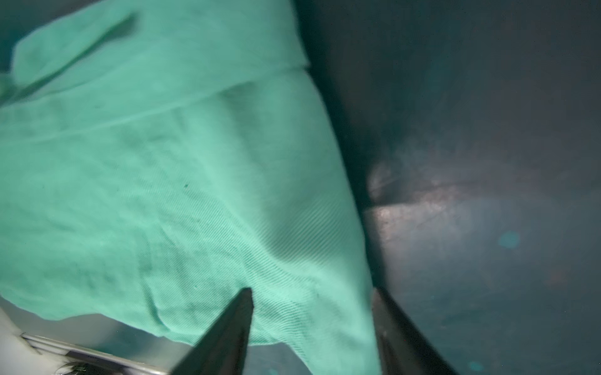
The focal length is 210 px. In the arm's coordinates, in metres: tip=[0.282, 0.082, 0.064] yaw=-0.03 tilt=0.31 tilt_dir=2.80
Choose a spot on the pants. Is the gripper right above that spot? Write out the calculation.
Pants: at (162, 162)
Where the gripper would land: (313, 277)
Gap right in the picture ≈ -0.090 m
Gap up in the picture ≈ 0.048 m
Picture right, in the arm's axes = (cos(yaw), sin(yaw)) = (cos(-0.03), sin(-0.03)) = (1.000, -0.030)
Picture up, in the arm's axes = (-sin(yaw), cos(yaw)) = (0.030, 1.000)
Move = gap right * picture right + gap up * picture up = -0.090 * (1.000, -0.030) + 0.048 * (0.030, 1.000) = (-0.089, 0.051) m
Target = tip + move = (0.282, 0.082) + (-0.089, 0.051) = (0.193, 0.133) m
Length of the move = sqrt((-0.089)^2 + 0.051^2) = 0.103 m
Lined up (within 0.02 m)? 0.103 >= 0.02, so no
